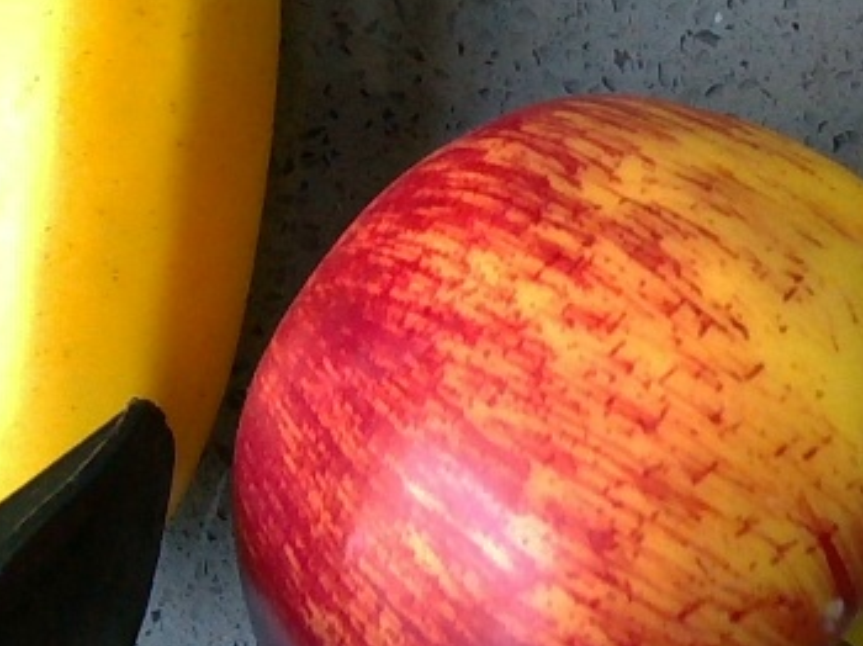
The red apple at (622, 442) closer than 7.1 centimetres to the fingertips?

yep

